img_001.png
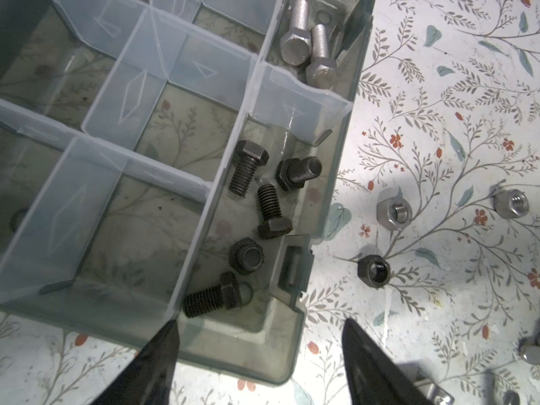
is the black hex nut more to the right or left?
Right
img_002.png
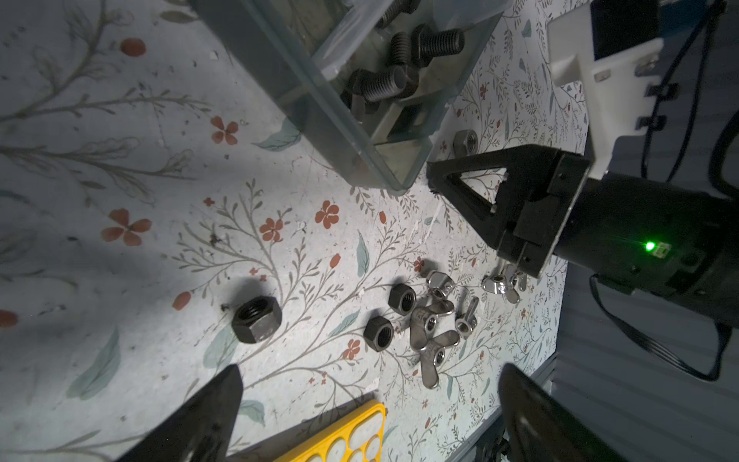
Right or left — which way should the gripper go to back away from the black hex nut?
Right
